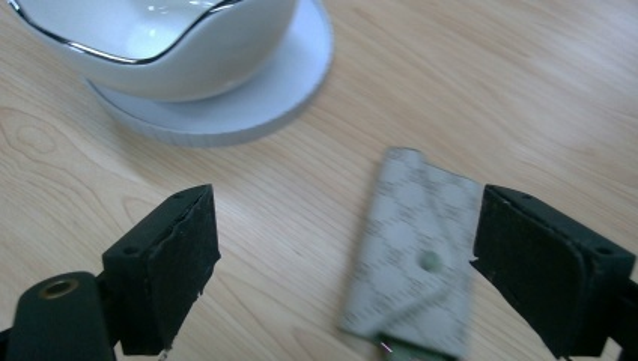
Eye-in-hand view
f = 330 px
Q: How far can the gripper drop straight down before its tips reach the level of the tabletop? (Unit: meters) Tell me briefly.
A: The tips are 0.078 metres up.
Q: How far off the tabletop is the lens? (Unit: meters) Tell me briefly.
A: The camera is at 0.181 metres.
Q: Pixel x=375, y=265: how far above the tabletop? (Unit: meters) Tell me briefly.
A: It's 0.022 metres up.
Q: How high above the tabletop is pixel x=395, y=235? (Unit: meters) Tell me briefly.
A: Its height is 0.023 metres.
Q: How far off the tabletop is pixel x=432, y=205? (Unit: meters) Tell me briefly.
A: It's 0.020 metres up.
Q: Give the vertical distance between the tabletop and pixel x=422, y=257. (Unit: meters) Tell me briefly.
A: Its height is 0.025 metres.
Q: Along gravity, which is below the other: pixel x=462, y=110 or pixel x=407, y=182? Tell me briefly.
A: It's pixel x=462, y=110.
